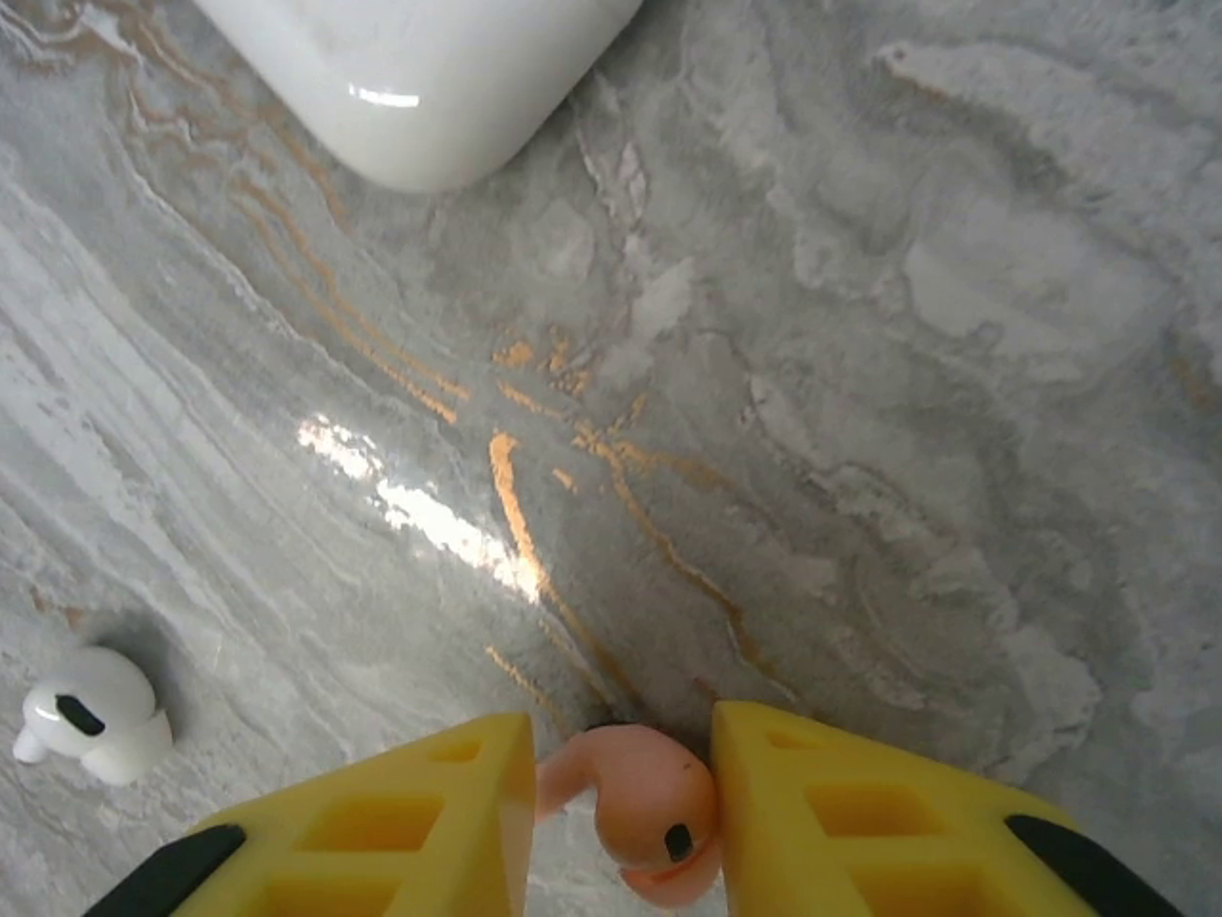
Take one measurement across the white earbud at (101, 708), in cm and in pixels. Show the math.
Real span ≈ 1.8 cm
Edge pixels: (86, 769), (115, 652)
Span in pixels = √((115 - 86)² + (769 - 652)²) = 121 px
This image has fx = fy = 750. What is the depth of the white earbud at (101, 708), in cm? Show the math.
Distance from the camera = focal length · real span / span in pixels = 750 · 1.8 / 121 = 11.2 cm
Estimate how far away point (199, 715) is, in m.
0.120
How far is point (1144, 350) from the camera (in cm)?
7.3
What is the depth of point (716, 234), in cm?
8.2
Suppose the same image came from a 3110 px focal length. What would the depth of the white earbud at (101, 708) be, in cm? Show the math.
Distance from the camera = focal length · real span / span in pixels = 3110 · 1.8 / 121 = 46.3 cm
